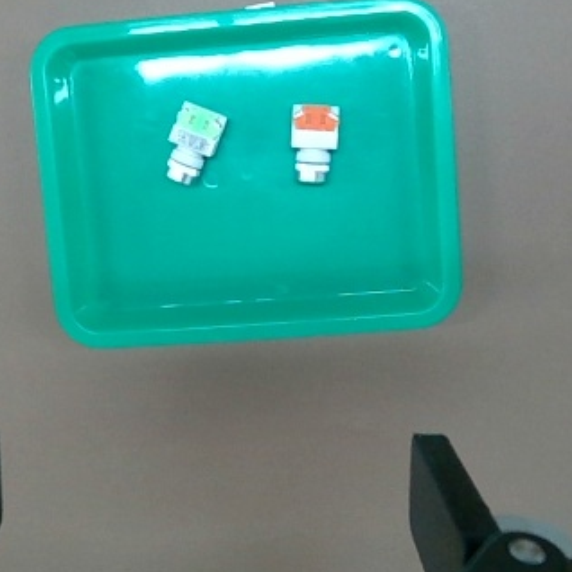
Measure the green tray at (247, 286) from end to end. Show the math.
Physical size: about 33.0 cm
Endpoints: (42, 186), (455, 159)
Size in pixels = sqrt((455 - 42)^2 + (186 - 159)^2) = 414 px
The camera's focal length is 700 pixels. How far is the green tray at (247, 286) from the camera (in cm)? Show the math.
Distance from the camera = focal length * physical size / size in pixels = 700 * 33.0 / 414 = 55.8 cm
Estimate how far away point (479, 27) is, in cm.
56.3
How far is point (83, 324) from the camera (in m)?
0.576
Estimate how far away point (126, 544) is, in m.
0.619
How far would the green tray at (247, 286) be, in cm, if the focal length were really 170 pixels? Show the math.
Distance from the camera = focal length * physical size / size in pixels = 170 * 33.0 / 414 = 13.6 cm
